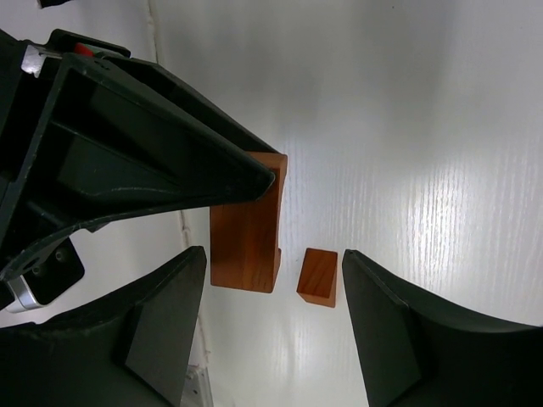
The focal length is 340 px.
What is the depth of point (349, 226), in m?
0.28
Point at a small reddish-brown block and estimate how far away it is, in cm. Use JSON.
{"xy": [318, 276], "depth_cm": 29.1}
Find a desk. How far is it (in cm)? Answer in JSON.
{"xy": [441, 127], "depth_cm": 23.4}
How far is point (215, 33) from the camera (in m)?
0.27
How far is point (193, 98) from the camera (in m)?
0.16
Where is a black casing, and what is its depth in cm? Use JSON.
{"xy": [127, 144], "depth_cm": 12.5}
